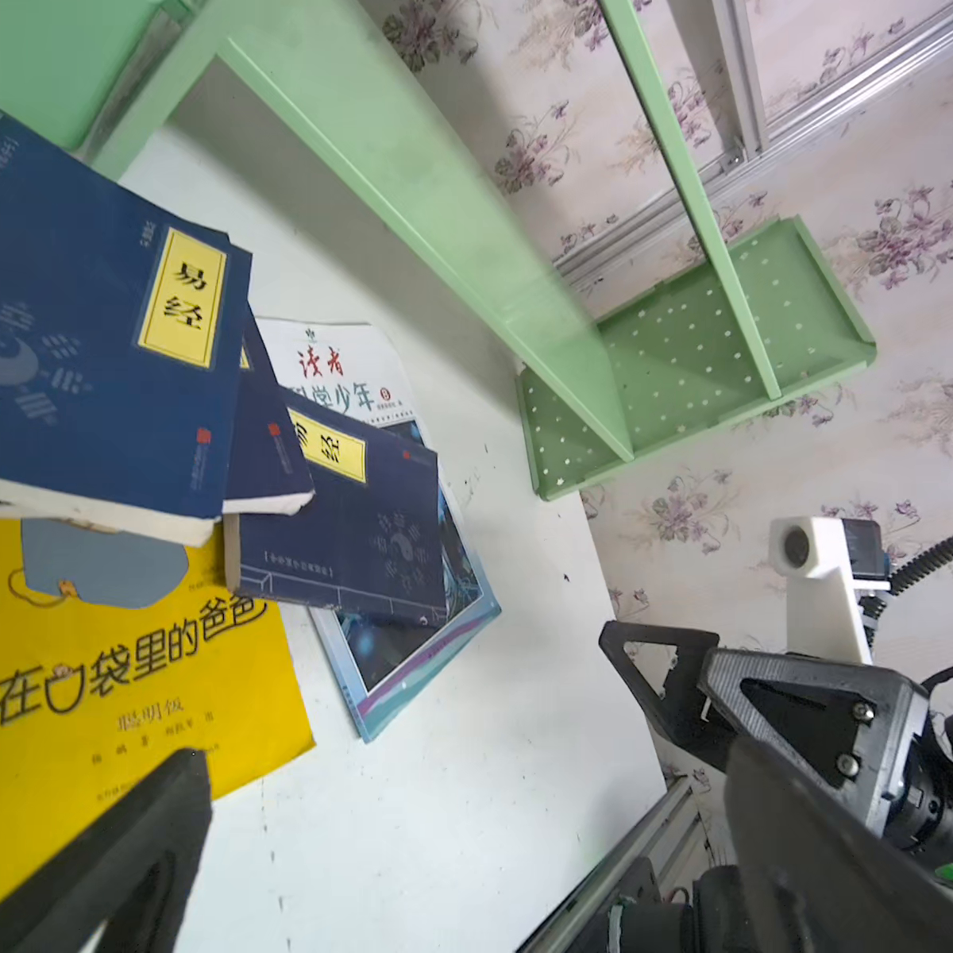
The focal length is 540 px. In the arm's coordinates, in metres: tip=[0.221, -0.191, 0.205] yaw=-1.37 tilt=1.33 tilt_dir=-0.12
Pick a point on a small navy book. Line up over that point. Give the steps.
Small navy book: pixel (9, 359)
Where the gripper would land: (16, 875)
Offset right in the picture: about -0.087 m
Offset up in the picture: about 0.140 m
Picture right, in the arm's axes = (cos(yaw), sin(yaw)) = (cos(-1.37), sin(-1.37)) = (0.199, -0.980)
Picture up, in the arm's axes = (-sin(yaw), cos(yaw)) = (0.980, 0.199)
Move = offset right * picture right + offset up * picture up = -0.087 * (0.199, -0.980) + 0.140 * (0.980, 0.199) = (0.120, 0.113) m
Goal = tip + move = (0.221, -0.191) + (0.120, 0.113) = (0.341, -0.078) m
Length of the move = sqrt(0.120^2 + 0.113^2) = 0.165 m
Lined up before the move (within 0.02 m)? 0.165 >= 0.02, so no
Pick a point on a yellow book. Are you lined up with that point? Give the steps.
Yellow book: pixel (67, 650)
Where the gripper would land: (16, 875)
Offset right in the picture: about -0.020 m, after correcting for the viewing angle (in raw pixels, the point is right of the landing spot)
Offset up in the picture: about 0.064 m
Picture right, in the arm's axes = (cos(yaw), sin(yaw)) = (cos(-1.37), sin(-1.37)) = (0.199, -0.980)
Picture up, in the arm's axes = (-sin(yaw), cos(yaw)) = (0.980, 0.199)
Move = offset right * picture right + offset up * picture up = -0.020 * (0.199, -0.980) + 0.064 * (0.980, 0.199) = (0.059, 0.032) m
Goal = tip + move = (0.221, -0.191) + (0.059, 0.032) = (0.280, -0.159) m
Length of the move = sqrt(0.059^2 + 0.032^2) = 0.067 m
Lined up (within 0.02 m)? 0.067 >= 0.02, so no
